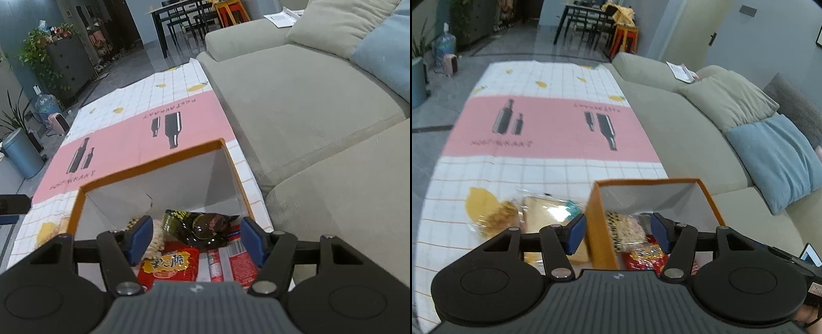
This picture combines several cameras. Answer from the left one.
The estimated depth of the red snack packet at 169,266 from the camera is 10.6 inches.
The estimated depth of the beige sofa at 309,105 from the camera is 19.0 inches.
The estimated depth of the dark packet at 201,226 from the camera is 11.6 inches.
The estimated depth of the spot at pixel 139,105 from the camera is 30.3 inches.
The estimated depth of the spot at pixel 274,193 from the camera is 14.4 inches.
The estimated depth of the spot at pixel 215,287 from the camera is 2.2 inches.
